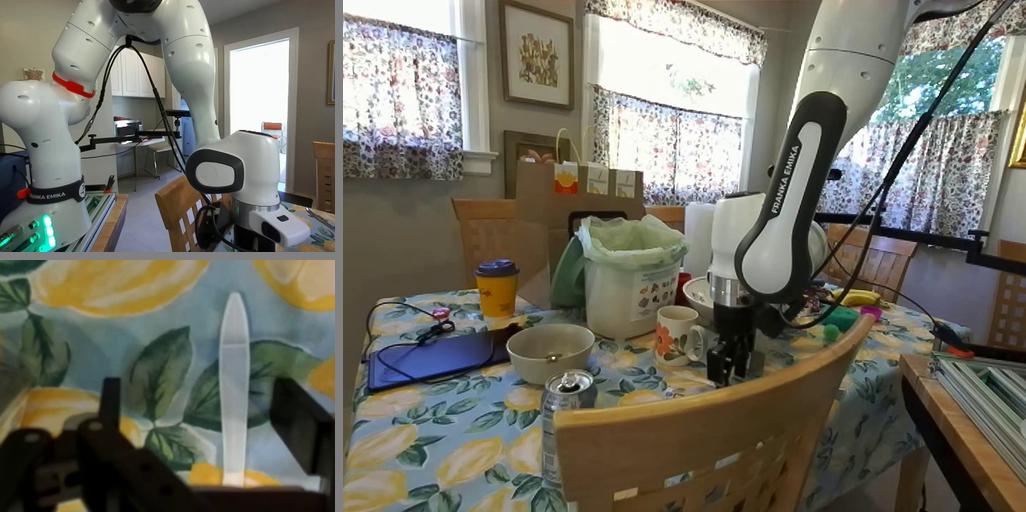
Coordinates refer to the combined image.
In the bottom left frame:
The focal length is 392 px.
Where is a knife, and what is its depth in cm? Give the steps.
Pixel: (235, 391)
Opposite edges: (219, 389), (248, 389)
Apparent size = 248 - 219 = 29 px
Real size ~ 1.2 cm
Distance from the camera = focal length * real size / apparent size = 392 * 1.2 / 29 = 16.2 cm
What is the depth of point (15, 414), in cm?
15.7
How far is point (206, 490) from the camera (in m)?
0.09
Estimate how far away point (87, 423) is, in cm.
12.1
